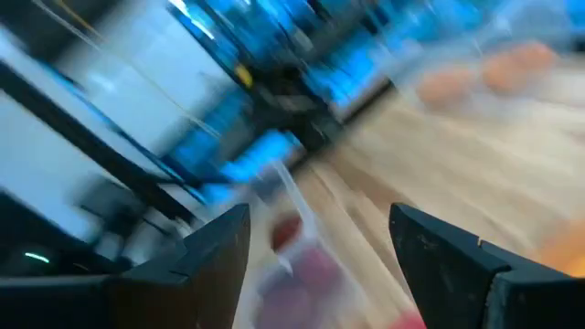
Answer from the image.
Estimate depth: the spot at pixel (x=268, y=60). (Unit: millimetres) 559 millimetres
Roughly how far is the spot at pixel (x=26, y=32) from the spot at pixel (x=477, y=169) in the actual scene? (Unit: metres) 3.64 metres
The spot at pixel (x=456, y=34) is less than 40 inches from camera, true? yes
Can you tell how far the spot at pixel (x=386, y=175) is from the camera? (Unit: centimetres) 53 centimetres
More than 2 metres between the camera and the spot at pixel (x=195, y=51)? yes
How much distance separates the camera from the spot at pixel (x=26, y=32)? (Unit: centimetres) 261 centimetres
